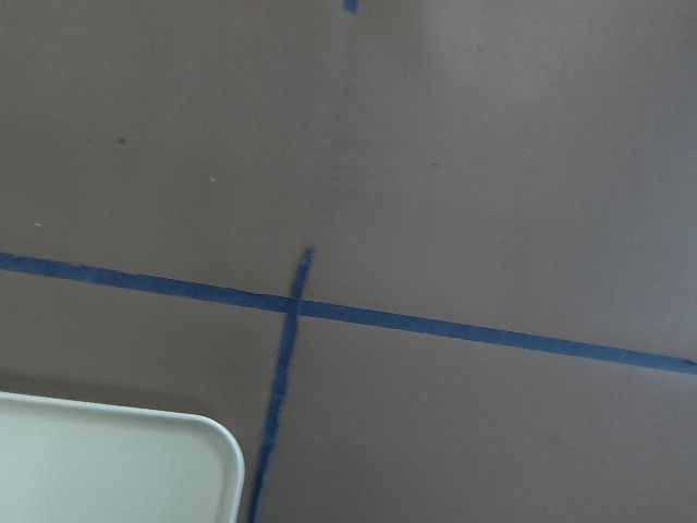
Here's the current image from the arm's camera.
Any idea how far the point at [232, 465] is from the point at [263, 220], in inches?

Close to 5.9 in.

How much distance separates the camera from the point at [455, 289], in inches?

13.5 in from the camera.

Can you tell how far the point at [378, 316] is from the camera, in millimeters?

The camera is 331 mm from the point at [378, 316].

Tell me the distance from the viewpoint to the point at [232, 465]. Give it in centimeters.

Approximately 30.0 cm.

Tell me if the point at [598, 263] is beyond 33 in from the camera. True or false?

False.

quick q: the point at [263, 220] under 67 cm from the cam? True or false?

True.

